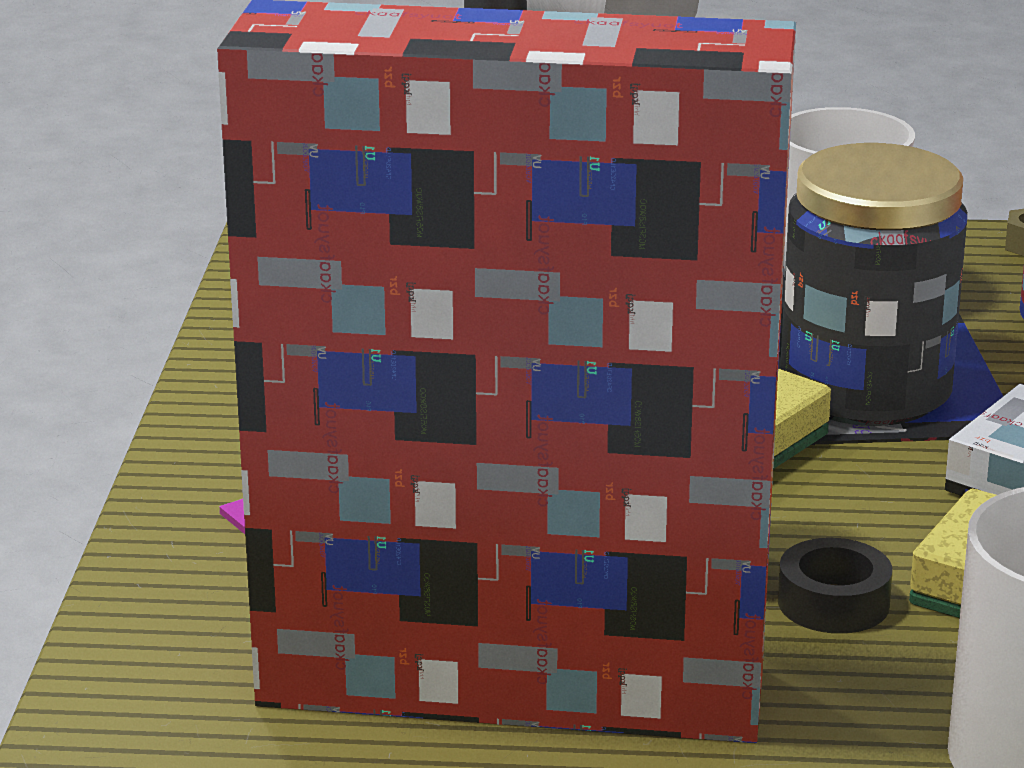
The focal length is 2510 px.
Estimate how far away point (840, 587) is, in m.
1.071
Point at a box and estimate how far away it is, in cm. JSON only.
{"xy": [507, 359], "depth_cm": 93.8}
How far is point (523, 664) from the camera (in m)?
0.999
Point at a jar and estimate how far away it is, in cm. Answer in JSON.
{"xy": [875, 280], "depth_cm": 119.7}
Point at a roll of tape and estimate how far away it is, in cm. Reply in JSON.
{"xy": [841, 600], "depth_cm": 106.7}
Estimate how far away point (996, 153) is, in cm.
337.0
